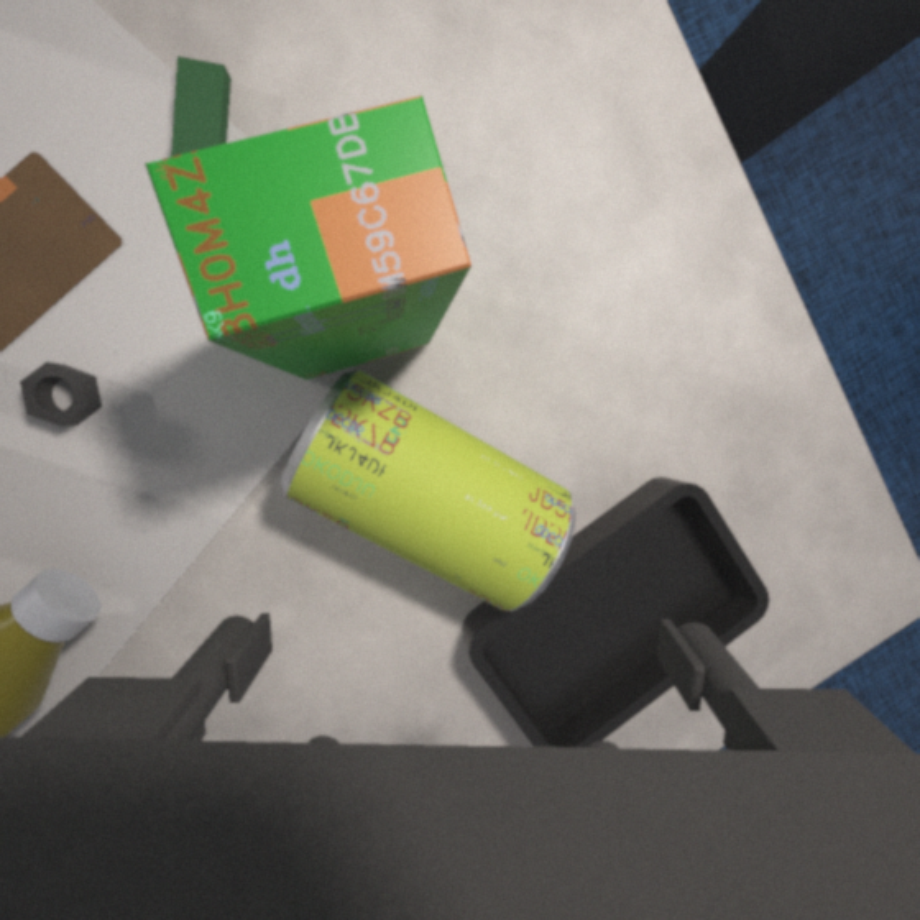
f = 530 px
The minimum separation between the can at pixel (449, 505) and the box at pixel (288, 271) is 5 millimeters.
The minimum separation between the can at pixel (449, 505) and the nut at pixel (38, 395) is 97 millimeters.
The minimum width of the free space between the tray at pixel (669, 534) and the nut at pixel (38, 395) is 211 millimeters.
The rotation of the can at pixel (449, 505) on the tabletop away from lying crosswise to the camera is 30°.
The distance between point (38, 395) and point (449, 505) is 197 millimeters.
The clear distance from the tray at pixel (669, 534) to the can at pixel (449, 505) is 4 millimeters.
